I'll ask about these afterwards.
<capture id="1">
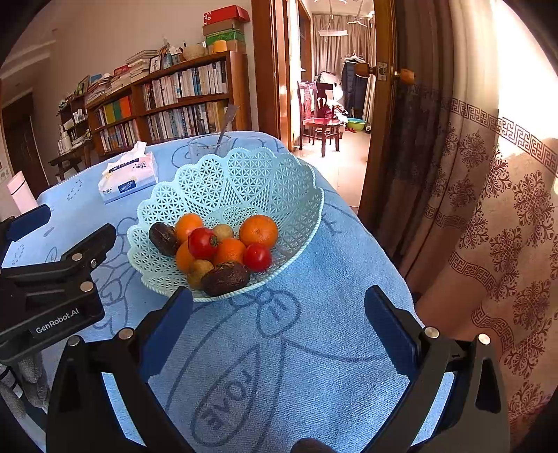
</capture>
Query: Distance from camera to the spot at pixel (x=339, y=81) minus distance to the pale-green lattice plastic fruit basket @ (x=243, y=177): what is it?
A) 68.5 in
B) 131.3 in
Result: B
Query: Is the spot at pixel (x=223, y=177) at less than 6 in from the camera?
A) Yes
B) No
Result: B
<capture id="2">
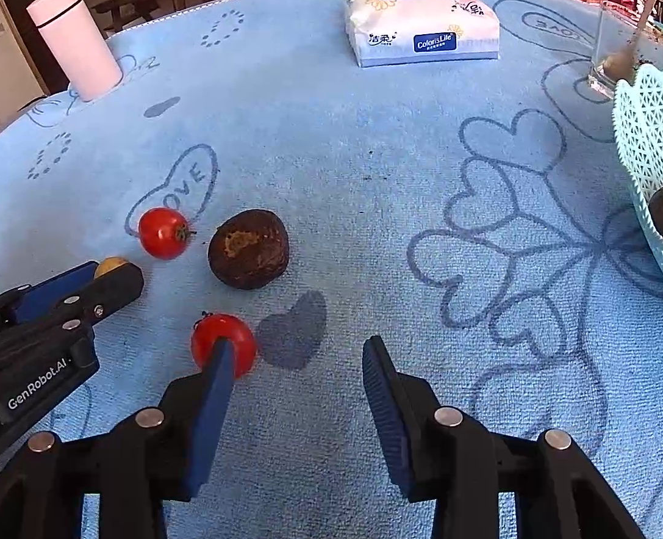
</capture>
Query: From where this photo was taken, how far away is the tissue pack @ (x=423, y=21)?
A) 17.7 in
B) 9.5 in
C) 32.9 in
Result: B
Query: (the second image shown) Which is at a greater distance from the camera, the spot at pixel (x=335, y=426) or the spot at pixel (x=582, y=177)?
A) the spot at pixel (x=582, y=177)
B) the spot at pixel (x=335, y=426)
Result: A
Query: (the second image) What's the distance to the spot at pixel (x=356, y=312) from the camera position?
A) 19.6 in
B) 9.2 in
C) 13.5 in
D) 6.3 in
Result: D
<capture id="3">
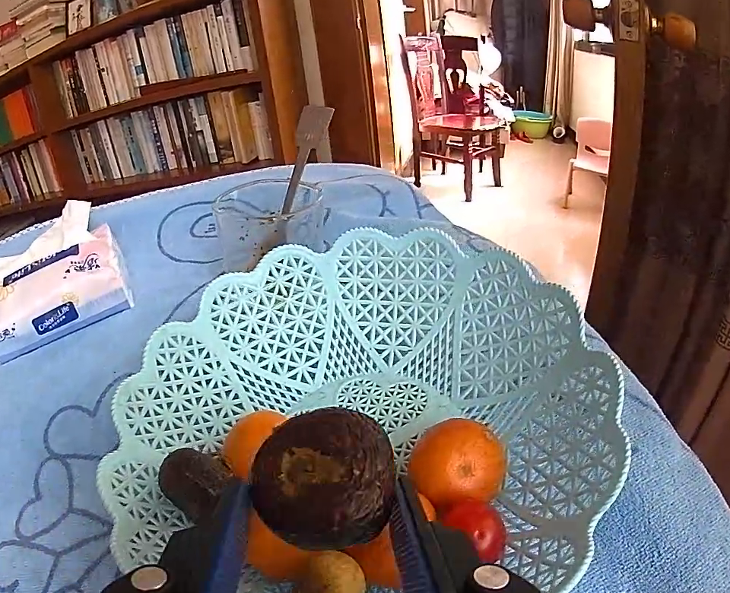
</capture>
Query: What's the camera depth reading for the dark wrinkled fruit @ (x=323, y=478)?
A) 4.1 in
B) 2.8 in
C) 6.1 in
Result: A
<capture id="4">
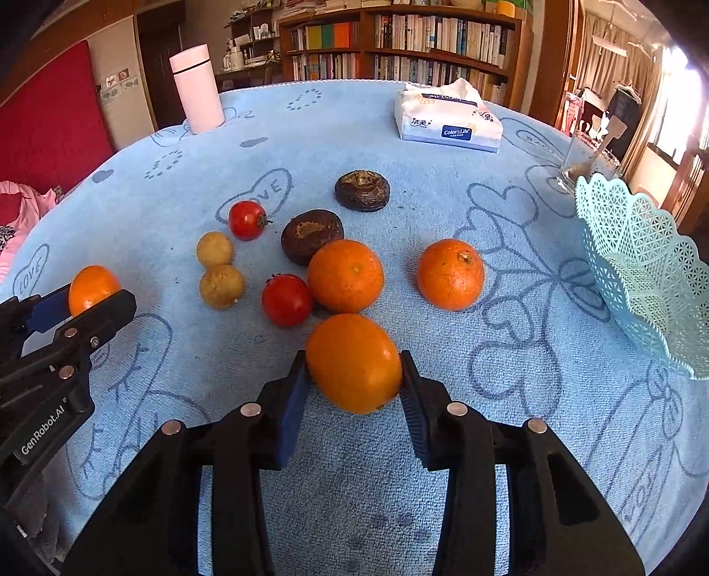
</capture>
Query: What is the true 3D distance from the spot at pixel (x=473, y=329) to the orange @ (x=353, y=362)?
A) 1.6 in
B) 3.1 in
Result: B
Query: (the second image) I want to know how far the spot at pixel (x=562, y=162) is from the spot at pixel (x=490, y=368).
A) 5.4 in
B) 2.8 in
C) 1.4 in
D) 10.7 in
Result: A
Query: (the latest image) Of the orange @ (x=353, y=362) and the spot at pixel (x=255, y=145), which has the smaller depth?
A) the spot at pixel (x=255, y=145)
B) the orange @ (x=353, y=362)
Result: B
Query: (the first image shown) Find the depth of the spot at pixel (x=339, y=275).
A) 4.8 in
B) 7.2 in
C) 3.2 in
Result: B
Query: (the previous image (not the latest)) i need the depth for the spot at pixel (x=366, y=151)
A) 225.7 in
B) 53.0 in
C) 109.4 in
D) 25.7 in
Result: B
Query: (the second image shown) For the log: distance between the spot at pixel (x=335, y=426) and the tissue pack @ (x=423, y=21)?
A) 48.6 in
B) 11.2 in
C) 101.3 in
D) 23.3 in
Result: B
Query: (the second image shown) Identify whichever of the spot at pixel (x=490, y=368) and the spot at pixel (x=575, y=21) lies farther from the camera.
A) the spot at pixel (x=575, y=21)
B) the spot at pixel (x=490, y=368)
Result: A
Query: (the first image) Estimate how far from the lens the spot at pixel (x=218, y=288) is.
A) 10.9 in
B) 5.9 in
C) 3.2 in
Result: B
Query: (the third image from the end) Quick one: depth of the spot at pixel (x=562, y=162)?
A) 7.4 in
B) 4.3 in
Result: A
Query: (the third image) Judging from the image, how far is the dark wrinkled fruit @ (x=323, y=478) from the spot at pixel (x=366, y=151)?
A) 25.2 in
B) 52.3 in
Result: B
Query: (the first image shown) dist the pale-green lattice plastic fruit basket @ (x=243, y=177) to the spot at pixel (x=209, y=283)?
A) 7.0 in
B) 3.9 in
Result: A
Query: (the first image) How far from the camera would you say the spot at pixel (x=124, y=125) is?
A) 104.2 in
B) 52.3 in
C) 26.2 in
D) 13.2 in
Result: B
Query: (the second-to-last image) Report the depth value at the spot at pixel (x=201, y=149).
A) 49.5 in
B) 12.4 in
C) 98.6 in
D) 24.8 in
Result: A
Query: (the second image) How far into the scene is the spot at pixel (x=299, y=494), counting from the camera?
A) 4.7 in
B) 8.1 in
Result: A
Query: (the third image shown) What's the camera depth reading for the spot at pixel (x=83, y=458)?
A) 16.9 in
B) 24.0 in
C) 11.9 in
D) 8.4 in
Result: D
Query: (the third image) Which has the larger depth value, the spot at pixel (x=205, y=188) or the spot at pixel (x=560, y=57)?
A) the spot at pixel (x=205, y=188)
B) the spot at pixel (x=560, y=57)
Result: B
